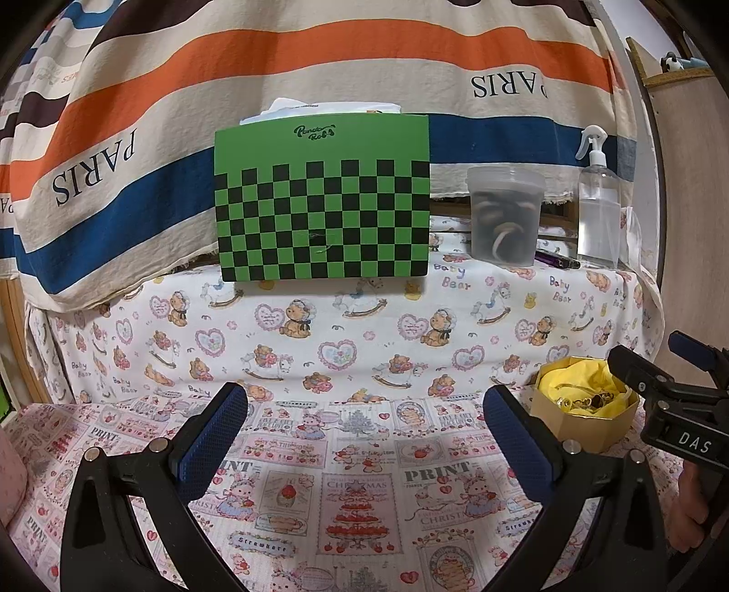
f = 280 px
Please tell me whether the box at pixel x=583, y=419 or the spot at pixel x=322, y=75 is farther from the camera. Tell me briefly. Probably the spot at pixel x=322, y=75.
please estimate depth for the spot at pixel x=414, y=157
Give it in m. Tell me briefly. Roughly 0.188 m.
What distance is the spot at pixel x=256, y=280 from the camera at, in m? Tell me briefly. Somewhere near 0.240 m.
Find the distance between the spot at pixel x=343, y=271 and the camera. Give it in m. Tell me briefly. Roughly 0.219 m from the viewpoint.
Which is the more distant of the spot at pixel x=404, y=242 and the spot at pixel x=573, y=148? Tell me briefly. The spot at pixel x=573, y=148, by depth.
